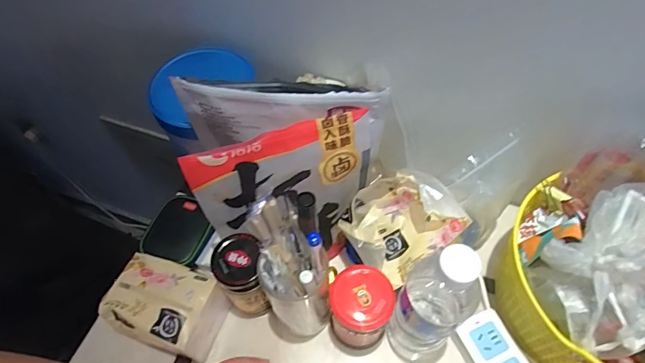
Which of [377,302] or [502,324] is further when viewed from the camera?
[502,324]

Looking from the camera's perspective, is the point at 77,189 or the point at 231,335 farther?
the point at 77,189

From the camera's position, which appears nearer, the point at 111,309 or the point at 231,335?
the point at 111,309

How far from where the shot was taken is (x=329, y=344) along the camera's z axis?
510 mm

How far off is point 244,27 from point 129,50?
8.10 inches

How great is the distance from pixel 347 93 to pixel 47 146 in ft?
3.52

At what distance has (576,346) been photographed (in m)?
0.38

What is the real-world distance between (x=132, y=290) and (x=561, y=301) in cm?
45.9

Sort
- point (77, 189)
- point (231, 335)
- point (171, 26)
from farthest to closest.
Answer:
point (77, 189)
point (171, 26)
point (231, 335)

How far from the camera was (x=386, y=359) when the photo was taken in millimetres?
500

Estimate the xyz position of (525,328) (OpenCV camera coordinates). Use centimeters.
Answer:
(22.2, 16.1, 45.1)

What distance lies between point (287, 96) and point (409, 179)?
0.506 feet

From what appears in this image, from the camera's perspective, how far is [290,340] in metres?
0.52

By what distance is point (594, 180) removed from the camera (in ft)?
1.58

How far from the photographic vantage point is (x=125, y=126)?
882mm

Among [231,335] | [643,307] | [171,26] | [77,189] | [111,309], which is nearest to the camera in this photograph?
[643,307]

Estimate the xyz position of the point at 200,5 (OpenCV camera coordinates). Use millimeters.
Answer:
(-162, -233, 547)

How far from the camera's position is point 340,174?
44.9 cm

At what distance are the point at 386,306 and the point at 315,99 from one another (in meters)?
0.22

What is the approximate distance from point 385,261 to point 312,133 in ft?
0.58

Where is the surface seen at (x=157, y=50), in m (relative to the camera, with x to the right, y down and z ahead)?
(-0.260, -0.207, 0.651)

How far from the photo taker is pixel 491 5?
1.860 feet

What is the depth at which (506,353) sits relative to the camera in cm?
46.8
